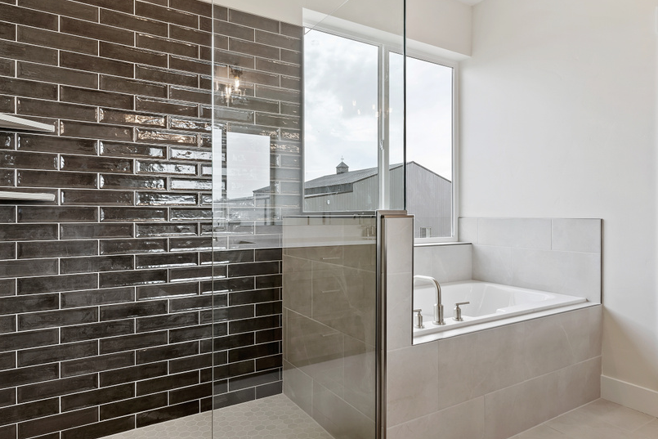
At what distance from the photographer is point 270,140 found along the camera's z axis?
1469mm

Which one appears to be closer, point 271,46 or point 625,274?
point 271,46

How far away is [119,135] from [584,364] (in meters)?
2.87

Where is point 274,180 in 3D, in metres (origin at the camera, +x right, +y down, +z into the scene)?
(-0.19, -0.14, 1.49)

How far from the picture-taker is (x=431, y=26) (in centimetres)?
318

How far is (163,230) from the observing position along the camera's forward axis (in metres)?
2.27

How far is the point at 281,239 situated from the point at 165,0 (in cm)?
158

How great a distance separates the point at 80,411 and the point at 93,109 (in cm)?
145

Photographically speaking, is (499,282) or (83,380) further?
(499,282)

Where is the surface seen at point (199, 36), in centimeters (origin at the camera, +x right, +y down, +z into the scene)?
(-71, -100, 234)

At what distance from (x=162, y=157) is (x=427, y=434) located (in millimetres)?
1847

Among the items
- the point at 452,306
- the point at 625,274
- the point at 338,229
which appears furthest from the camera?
the point at 452,306

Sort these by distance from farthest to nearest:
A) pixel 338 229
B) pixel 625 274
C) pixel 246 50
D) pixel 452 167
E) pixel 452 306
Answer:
pixel 452 167 > pixel 452 306 > pixel 625 274 > pixel 338 229 > pixel 246 50

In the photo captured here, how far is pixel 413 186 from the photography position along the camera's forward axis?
10.7 ft

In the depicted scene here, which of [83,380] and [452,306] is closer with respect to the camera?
[83,380]

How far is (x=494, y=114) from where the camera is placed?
3207mm

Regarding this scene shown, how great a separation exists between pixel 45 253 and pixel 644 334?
3.16 m

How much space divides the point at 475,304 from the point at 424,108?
1572mm

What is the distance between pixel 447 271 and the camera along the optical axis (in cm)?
319

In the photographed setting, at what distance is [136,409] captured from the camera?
219 cm

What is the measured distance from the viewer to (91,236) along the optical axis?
210cm

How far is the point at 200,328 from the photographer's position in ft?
7.77

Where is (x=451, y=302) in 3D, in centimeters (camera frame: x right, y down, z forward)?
(86, 58, 295)
